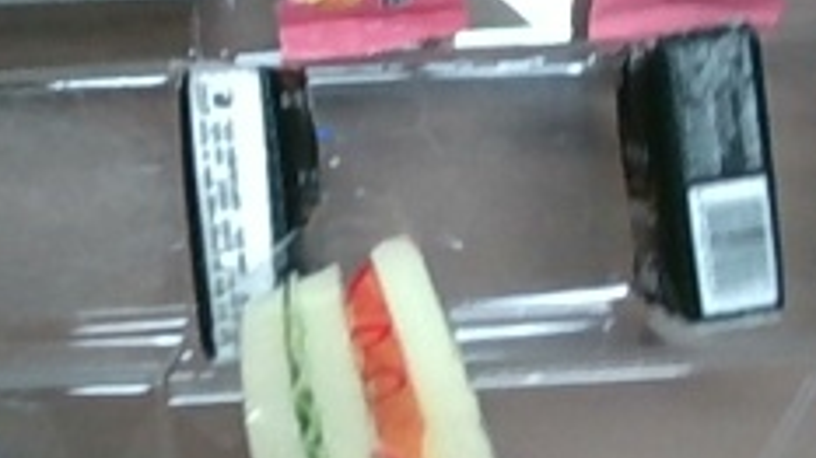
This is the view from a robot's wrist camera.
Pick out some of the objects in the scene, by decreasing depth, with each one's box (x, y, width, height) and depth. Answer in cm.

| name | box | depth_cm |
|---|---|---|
| small black box | [620, 24, 164, 298] | 33.6 |
| small black box | [179, 63, 143, 297] | 33.4 |

